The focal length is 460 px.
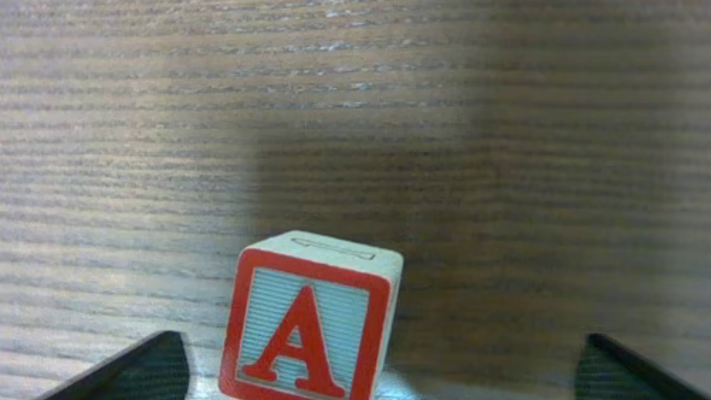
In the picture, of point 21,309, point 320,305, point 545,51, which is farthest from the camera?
point 21,309

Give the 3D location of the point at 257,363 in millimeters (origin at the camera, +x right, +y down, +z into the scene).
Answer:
(-18, 31, 88)

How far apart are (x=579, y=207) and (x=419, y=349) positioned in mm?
52

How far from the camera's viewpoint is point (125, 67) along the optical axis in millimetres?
124

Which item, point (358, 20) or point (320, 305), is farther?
point (358, 20)

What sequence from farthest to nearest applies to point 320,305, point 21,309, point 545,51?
point 21,309, point 545,51, point 320,305

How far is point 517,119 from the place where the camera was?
108 millimetres

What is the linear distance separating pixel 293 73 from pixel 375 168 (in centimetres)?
3.2

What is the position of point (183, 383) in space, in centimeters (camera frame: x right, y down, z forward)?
(-3.5, 3.8, 9.6)

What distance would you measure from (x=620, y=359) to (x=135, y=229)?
116mm

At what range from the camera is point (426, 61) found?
0.364ft

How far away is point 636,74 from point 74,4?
0.145m

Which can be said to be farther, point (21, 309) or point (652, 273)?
point (21, 309)

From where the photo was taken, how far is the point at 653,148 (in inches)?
4.05

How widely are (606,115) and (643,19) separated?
2.4cm

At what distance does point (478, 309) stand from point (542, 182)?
0.034 meters

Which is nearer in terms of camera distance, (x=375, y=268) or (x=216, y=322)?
(x=375, y=268)

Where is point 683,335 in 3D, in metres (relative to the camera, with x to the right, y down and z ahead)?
(0.077, 0.032, 0.103)

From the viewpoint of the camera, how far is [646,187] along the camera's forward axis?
104 millimetres

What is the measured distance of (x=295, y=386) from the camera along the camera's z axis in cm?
8.7

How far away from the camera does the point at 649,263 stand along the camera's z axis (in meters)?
0.104

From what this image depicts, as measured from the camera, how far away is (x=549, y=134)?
0.350ft

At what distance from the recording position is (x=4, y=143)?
0.131 metres
